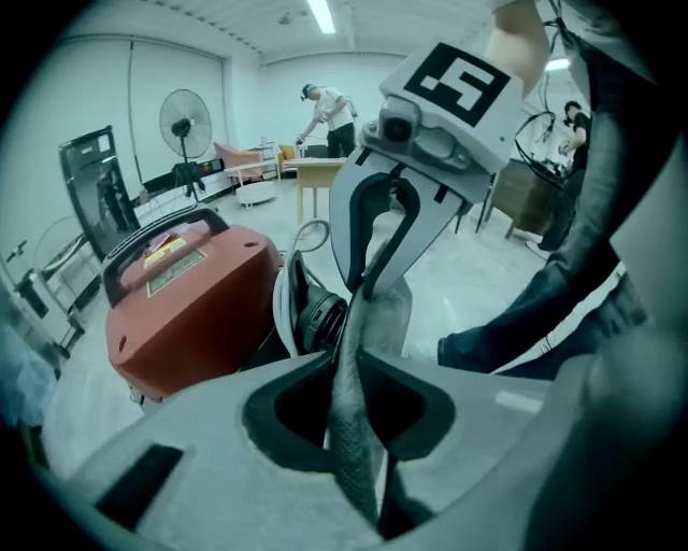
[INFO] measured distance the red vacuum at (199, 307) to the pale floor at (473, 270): 112.7 centimeters.
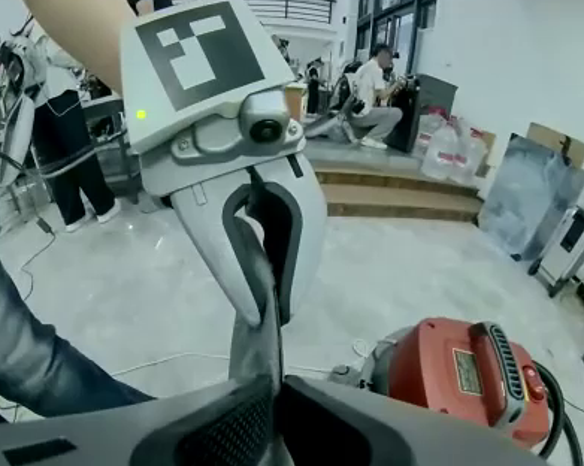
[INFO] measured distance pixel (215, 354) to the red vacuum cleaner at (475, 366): 68.6 centimeters.
